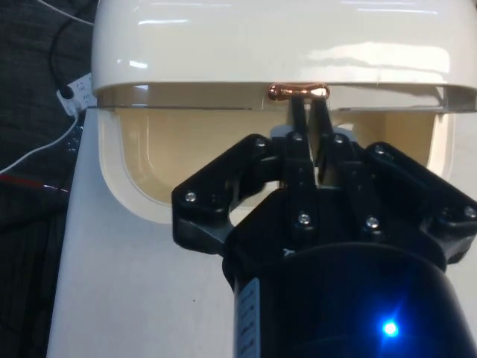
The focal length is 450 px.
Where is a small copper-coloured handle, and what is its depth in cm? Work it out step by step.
Position in the image: (279, 91)
Edges: (267, 92), (329, 92)
Size in the image = 329 - 267 = 62 px
Physical size ≈ 4.4 cm
Depth = focal length × physical size / size in the image = 450 × 4.4 / 62 = 31.9 cm
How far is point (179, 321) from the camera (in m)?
0.605
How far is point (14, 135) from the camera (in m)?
1.404
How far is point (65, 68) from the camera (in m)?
1.380
